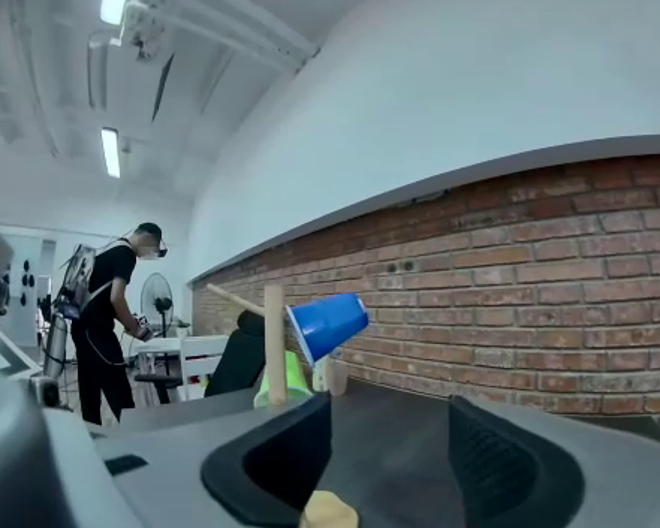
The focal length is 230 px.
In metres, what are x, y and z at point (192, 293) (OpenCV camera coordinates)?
(-2.659, 0.525, 4.170)

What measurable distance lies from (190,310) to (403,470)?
4.908 meters

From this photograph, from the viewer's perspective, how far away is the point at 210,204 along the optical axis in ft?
9.784

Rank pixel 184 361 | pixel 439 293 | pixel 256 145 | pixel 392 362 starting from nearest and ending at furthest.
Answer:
1. pixel 439 293
2. pixel 392 362
3. pixel 184 361
4. pixel 256 145

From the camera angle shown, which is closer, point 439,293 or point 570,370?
point 570,370

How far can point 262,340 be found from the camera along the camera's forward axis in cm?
118.4

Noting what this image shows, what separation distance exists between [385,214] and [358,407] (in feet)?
2.286

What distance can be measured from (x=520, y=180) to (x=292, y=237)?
106.8 centimetres

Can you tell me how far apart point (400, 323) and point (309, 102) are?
4.443 ft

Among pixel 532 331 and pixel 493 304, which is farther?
pixel 493 304

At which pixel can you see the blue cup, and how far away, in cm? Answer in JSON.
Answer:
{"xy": [328, 325], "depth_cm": 22.6}

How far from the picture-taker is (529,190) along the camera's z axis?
1.517 feet

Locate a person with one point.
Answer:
(102, 325)

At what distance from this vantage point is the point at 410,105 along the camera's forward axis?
2.169 ft

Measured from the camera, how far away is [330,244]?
1.098 m

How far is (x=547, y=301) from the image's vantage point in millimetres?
397

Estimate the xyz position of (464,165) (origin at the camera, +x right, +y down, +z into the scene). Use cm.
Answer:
(34.0, -27.1, 50.0)

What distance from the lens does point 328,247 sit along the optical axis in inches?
43.55

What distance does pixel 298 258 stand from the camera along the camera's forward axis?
1.303m
